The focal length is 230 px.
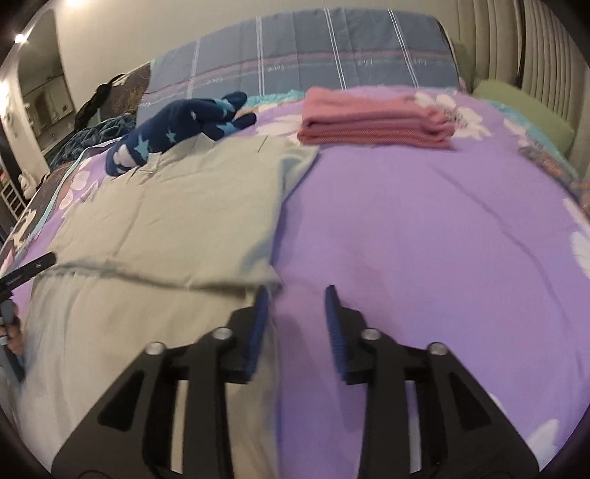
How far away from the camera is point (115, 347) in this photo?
0.116m

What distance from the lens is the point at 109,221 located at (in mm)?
235

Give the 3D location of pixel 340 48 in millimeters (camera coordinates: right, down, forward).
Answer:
(184, -779, 693)

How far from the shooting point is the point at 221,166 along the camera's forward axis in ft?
0.834

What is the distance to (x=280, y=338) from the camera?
11.8 cm

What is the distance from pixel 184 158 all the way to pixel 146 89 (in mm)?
958

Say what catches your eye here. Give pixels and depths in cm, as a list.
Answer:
- shirt [166,220]: 20.6 cm

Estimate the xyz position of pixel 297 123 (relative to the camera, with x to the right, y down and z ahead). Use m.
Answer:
(0.003, -0.180, 0.335)

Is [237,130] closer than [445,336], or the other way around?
[445,336]

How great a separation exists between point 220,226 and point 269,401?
13.4cm

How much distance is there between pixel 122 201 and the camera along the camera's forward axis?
26.1 cm

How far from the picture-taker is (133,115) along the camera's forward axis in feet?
2.745

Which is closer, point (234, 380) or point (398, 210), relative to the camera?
point (234, 380)

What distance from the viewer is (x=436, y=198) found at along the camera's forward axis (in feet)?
0.525

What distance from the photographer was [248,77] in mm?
721

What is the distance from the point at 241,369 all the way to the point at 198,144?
1.068 feet

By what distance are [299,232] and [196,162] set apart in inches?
8.08

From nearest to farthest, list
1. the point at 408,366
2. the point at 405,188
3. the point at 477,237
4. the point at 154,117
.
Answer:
the point at 408,366
the point at 477,237
the point at 405,188
the point at 154,117
